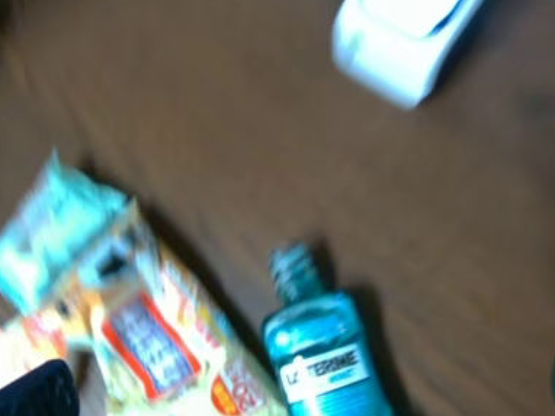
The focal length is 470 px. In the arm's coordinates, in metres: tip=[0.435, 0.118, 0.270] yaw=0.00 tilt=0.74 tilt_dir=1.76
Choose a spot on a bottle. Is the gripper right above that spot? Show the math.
Bottle: pixel (333, 384)
Going straight down, the gripper lands at: (359, 369)
Error right in the picture ≈ -0.018 m
Error up in the picture ≈ -0.010 m
Picture right, in the arm's axes = (cos(yaw), sin(yaw)) = (cos(0.00), sin(0.00)) = (1.000, 0.000)
Picture up, in the arm's axes = (-sin(yaw), cos(yaw)) = (0.000, 1.000)
Move = error right × picture right + error up × picture up = -0.018 × (1.000, 0.000) + (-0.010) × (0.000, 1.000) = (-0.018, -0.010) m
Target = tip + move = (0.435, 0.118) + (-0.018, -0.010) = (0.417, 0.108) m
Distance to move = √((-0.018)² + (-0.010)²) = 0.021 m
Lined up (within 0.02 m)? 0.021 ≥ 0.02, so no
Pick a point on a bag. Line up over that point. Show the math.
Bag: pixel (166, 364)
Going straight down, the gripper lands at: (359, 369)
Error right in the picture ≈ -0.143 m
Error up in the picture ≈ 0.001 m
Picture right, in the arm's axes = (cos(yaw), sin(yaw)) = (cos(0.00), sin(0.00)) = (1.000, 0.000)
Picture up, in the arm's axes = (-sin(yaw), cos(yaw)) = (0.000, 1.000)
Move = error right × picture right + error up × picture up = -0.143 × (1.000, 0.000) + 0.001 × (0.000, 1.000) = (-0.143, 0.001) m
Target = tip + move = (0.435, 0.118) + (-0.143, 0.001) = (0.292, 0.119) m
Distance to move = √((-0.143)² + 0.001²) = 0.143 m
Lined up before the move (within 0.02 m)? 0.143 ≥ 0.02, so no
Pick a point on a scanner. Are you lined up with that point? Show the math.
Scanner: pixel (422, 9)
Going straight down, the gripper lands at: (359, 369)
Error right in the picture ≈ 0.054 m
Error up in the picture ≈ 0.248 m
Picture right, in the arm's axes = (cos(yaw), sin(yaw)) = (cos(0.00), sin(0.00)) = (1.000, 0.000)
Picture up, in the arm's axes = (-sin(yaw), cos(yaw)) = (0.000, 1.000)
Move = error right × picture right + error up × picture up = 0.054 × (1.000, 0.000) + 0.248 × (0.000, 1.000) = (0.054, 0.248) m
Target = tip + move = (0.435, 0.118) + (0.054, 0.248) = (0.489, 0.366) m
Distance to move = √(0.054² + 0.248²) = 0.254 m
Lined up (within 0.02 m)? 0.254 ≥ 0.02, so no
